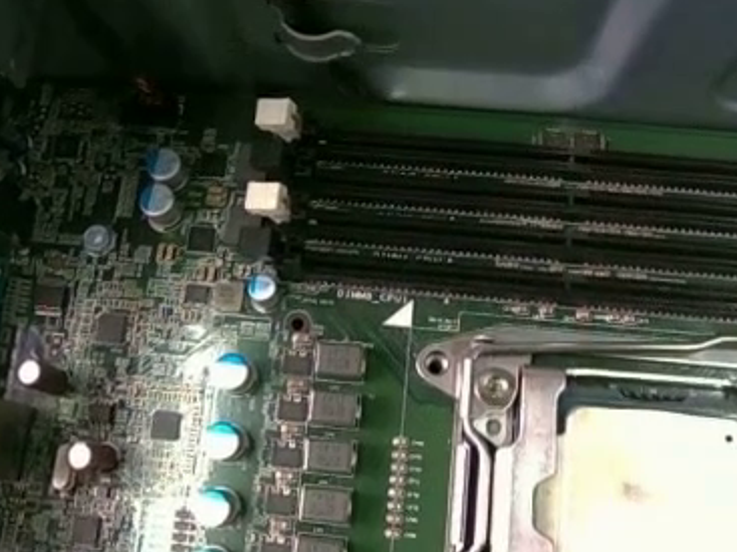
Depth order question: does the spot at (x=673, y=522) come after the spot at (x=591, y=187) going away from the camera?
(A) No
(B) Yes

(A) No

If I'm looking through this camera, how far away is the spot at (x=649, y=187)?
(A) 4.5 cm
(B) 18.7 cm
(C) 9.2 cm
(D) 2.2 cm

(B) 18.7 cm

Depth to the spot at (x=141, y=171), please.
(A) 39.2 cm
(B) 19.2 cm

(B) 19.2 cm

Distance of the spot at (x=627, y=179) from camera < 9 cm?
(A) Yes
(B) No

(B) No

